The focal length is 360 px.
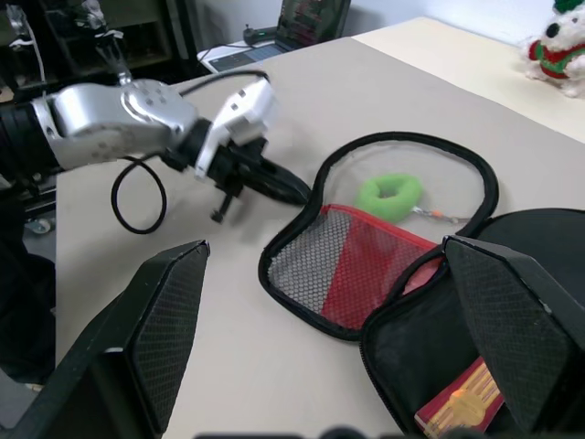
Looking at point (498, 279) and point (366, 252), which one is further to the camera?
point (366, 252)

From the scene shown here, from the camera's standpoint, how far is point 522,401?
7.1 cm

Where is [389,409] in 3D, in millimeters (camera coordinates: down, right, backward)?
(120, 64, -225)

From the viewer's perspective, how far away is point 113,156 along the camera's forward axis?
0.317m

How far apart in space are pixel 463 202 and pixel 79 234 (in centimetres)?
39.7

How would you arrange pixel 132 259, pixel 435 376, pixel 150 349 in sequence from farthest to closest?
pixel 132 259, pixel 435 376, pixel 150 349

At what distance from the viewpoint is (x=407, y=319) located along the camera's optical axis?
0.856 feet

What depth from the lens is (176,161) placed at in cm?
35.0

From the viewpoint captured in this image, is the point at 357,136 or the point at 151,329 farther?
the point at 357,136

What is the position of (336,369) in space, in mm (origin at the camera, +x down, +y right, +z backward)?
(109, 36, -261)

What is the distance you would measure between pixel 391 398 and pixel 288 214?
0.200 meters

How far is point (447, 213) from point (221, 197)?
0.778ft

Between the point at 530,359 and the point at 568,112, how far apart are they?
586 millimetres

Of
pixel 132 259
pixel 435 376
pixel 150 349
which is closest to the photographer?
pixel 150 349

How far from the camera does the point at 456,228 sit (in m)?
0.342

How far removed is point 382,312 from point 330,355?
5.0 cm

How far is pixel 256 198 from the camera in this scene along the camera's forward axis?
1.295 ft

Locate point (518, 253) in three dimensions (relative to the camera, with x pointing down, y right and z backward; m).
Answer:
(0.008, 0.053, -0.082)

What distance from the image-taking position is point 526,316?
0.228 feet

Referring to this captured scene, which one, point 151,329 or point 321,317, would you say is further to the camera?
point 321,317

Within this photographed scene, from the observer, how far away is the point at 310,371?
26.1cm

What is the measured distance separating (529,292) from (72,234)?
1.334 ft

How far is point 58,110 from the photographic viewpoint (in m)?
0.285
